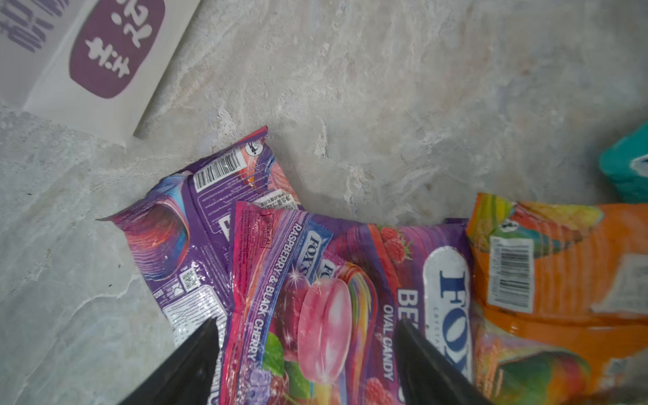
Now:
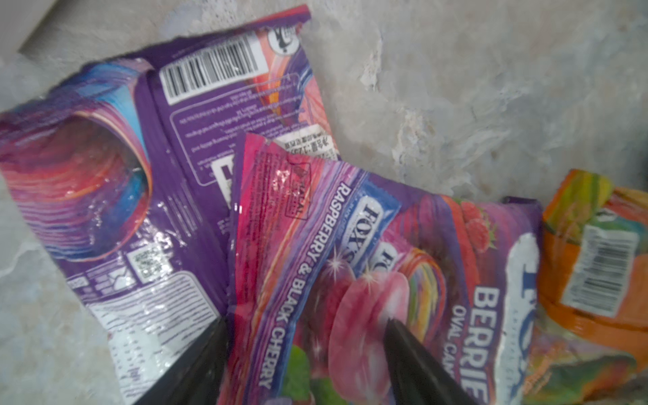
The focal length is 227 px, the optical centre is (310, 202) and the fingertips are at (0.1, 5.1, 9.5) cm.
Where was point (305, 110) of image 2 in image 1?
[272, 182]
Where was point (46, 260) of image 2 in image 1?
[142, 285]
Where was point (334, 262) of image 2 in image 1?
[294, 275]
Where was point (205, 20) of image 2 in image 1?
[219, 138]
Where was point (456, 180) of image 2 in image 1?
[399, 210]
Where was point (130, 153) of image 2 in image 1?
[179, 220]
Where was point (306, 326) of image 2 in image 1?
[279, 321]
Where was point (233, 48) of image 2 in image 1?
[228, 157]
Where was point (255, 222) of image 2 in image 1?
[243, 252]
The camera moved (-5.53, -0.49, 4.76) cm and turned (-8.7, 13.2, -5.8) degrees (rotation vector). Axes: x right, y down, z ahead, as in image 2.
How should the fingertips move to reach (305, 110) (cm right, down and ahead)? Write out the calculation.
Same point in image 1: (272, 182)
Lens distortion: small
Corrected for the turn = (272, 182) rotated by (8.7, -13.2, 5.8) degrees = (217, 137)
Disparity in x = 217 - 305 = -88 px
Pixels from centre = 217 - 310 = -93 px
Depth = (focal length * move right - pixels from centre * move ahead) / disparity = (227 * (-5.53) - (-93) * 4.76) / (-88) = (-1255.31 - (-442.68)) / (-88) = -812.63 / (-88) = 9.2 cm
Right of the camera ≈ -0.2 cm
Down from the camera ≈ -3.5 cm
From the fingertips = (right, down, depth) - fingertips = (-0.2, -3.5, 9.2) - (0.1, 5.1, 9.5) = (-0.3, -8.6, -0.3) cm
Between the fingers? no
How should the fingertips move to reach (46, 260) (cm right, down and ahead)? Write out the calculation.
Same point in image 1: (142, 285)
Lens distortion: small, but non-square pixels can throw off triangulation
Estimated depth ≈ 10.5 cm
Right of the camera ≈ -12.2 cm
Down from the camera ≈ 2.5 cm
From the fingertips = (right, down, depth) - fingertips = (-12.2, 2.5, 10.5) - (0.1, 5.1, 9.5) = (-12.3, -2.6, 1.0) cm
Between the fingers? no
